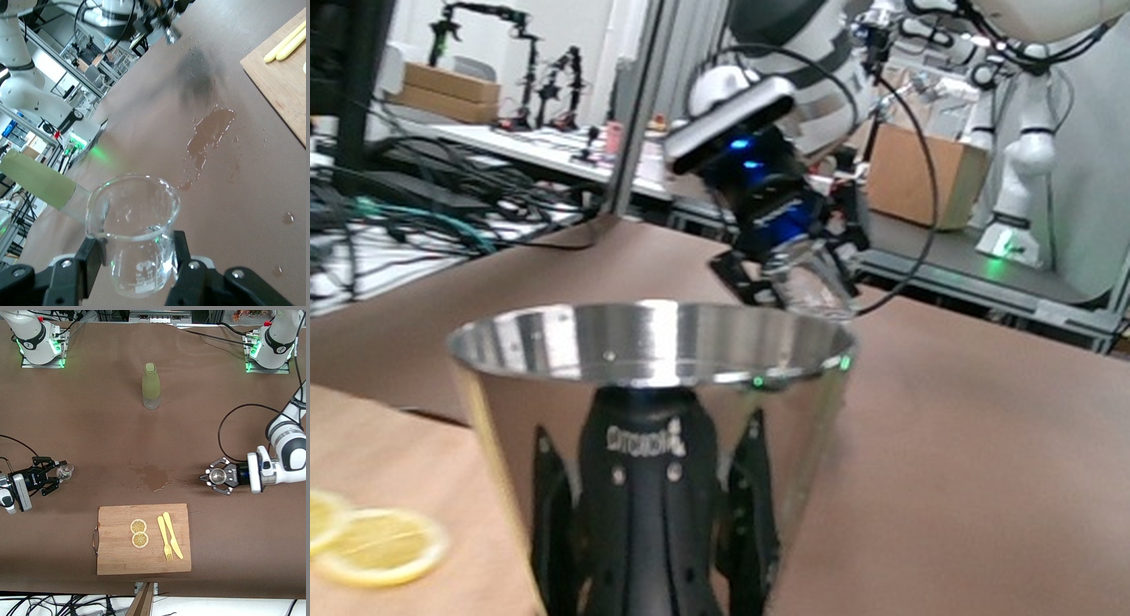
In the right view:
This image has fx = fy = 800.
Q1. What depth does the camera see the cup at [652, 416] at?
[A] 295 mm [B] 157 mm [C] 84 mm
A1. C

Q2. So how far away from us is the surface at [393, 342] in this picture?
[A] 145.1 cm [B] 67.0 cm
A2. B

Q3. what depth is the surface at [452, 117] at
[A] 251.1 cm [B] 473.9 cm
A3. A

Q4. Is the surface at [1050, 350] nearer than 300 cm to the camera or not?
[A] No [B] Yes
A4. B

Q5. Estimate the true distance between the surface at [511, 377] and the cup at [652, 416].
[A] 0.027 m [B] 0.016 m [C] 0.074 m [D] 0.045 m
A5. B

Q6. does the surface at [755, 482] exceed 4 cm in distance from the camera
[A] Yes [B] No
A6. A

